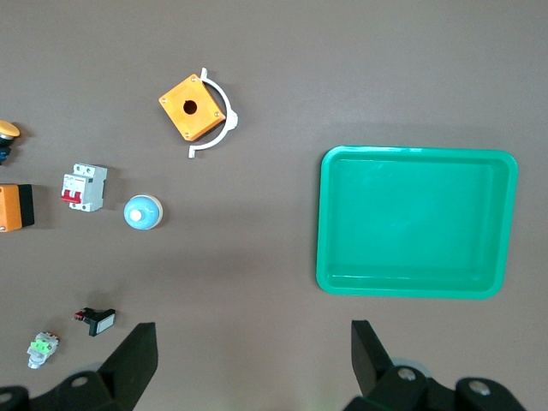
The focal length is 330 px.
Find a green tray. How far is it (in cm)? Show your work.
Pixel: (415, 220)
Edge pixels: (319, 219), (510, 225)
Apparent size = sqrt((510 - 319)**2 + (225 - 219)**2) = 191 px
Real size ~ 32.6 cm
Depth = focal length * real size / apparent size = 330 * 32.6 / 191 = 56.3 cm
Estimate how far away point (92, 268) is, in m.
0.628
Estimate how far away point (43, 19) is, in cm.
56.1
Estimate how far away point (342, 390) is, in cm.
65.4
